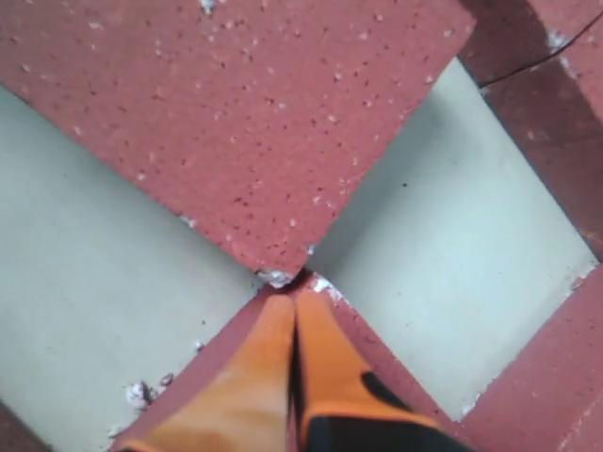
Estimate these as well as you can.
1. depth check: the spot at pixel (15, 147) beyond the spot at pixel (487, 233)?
nope
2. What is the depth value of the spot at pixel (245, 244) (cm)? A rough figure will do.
15
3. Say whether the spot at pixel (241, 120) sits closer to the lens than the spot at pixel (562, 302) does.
yep
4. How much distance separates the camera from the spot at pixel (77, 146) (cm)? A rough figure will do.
18
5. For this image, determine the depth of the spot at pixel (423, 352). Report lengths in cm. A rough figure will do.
21
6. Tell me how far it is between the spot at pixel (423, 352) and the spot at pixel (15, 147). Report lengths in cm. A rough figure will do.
19
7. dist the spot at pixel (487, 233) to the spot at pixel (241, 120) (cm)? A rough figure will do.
14
